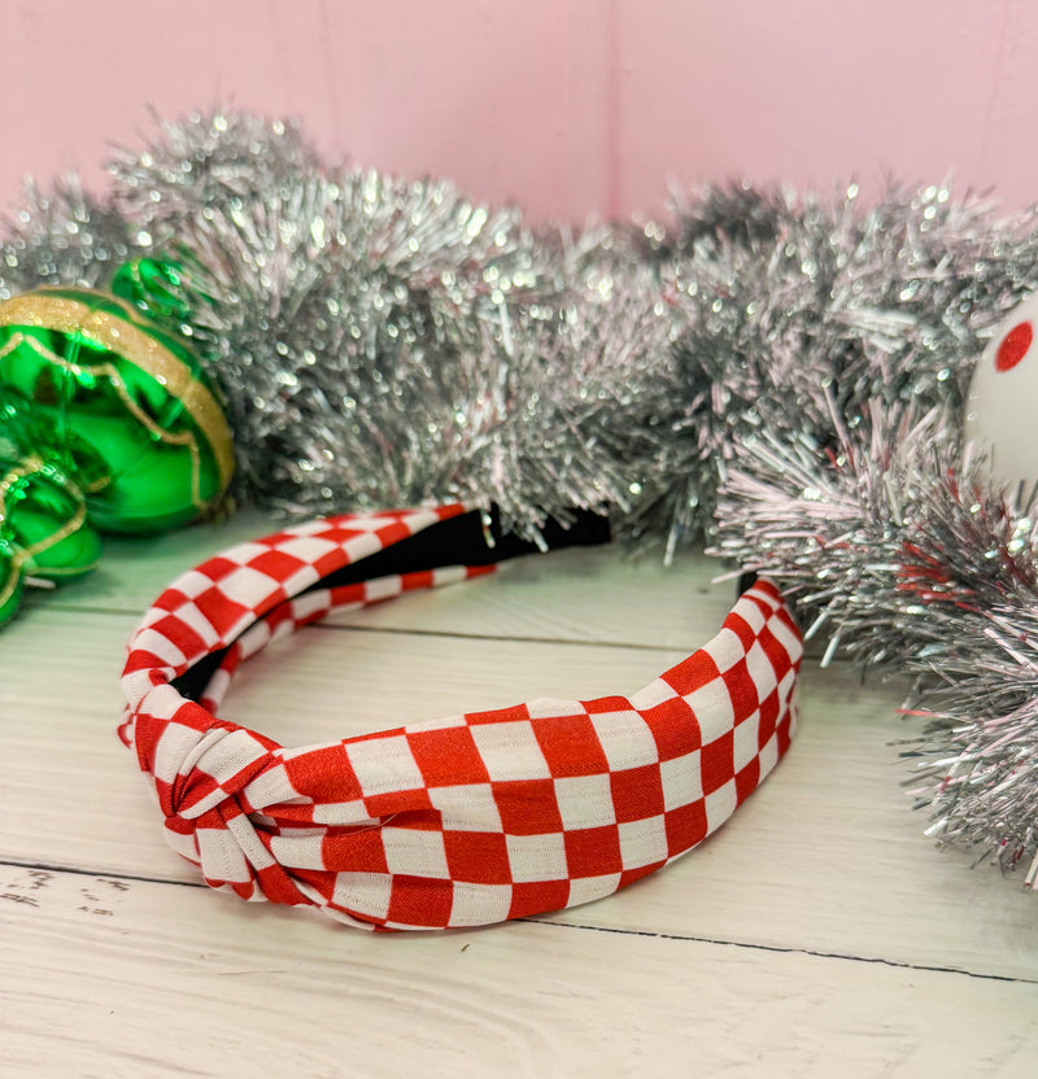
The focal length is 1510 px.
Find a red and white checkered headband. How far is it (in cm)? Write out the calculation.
Position in the image: (448, 770)
Endpoints: (126, 719), (770, 770)
Span in the image = sqrt((770 - 126)**2 + (770 - 719)**2) = 646 px
Real span ~ 14.5 cm
Depth = focal length * real span / span in the image = 1510 * 14.5 / 646 = 33.9 cm
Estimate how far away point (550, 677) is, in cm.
41.7
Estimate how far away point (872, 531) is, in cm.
36.7
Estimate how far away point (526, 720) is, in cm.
33.9
